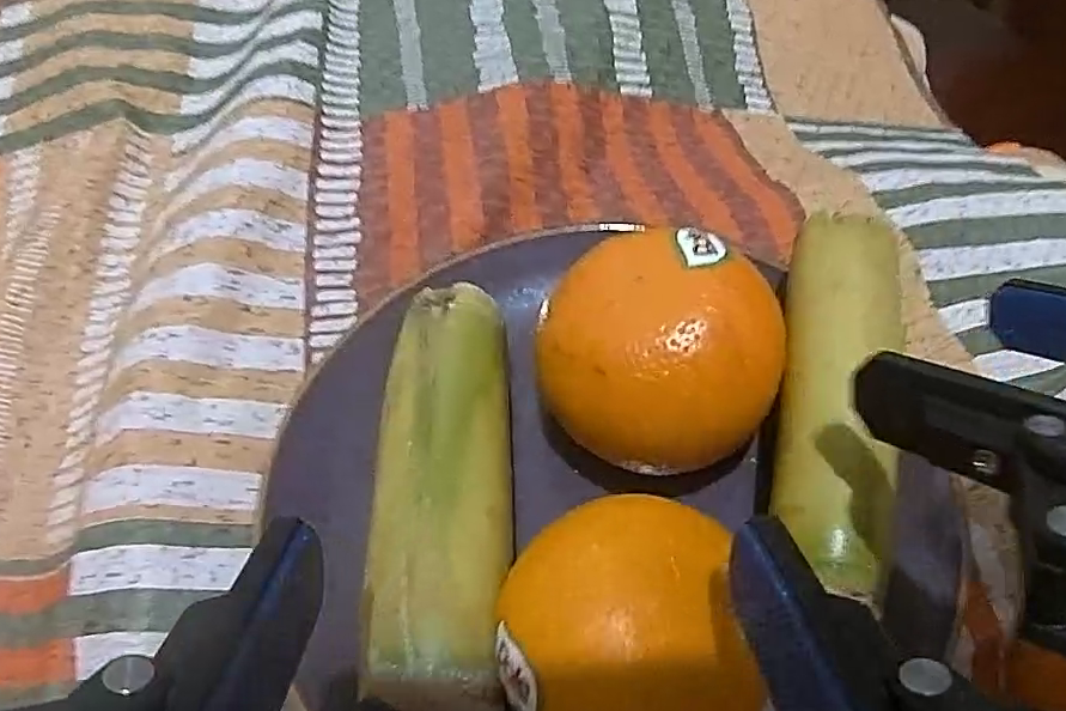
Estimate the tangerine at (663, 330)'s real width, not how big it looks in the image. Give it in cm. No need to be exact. 6 cm.
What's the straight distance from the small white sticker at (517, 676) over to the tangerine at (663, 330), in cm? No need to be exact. 9 cm.
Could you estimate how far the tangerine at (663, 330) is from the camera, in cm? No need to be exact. 17 cm.
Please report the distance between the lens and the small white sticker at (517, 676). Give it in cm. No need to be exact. 13 cm.
